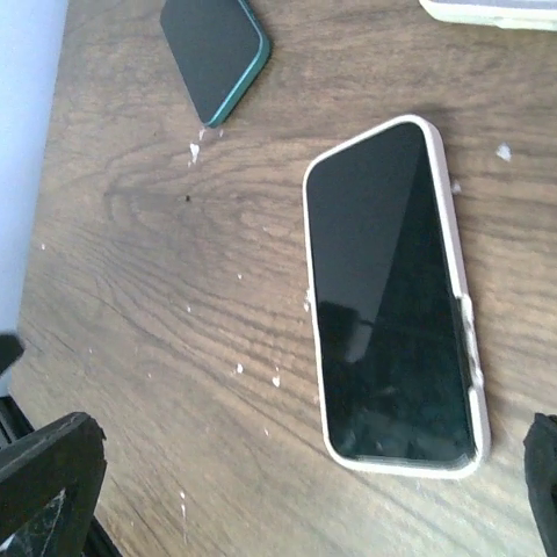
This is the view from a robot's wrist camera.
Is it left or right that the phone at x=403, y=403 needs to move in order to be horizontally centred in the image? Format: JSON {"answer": "left"}
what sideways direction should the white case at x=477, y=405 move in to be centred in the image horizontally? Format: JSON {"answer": "left"}
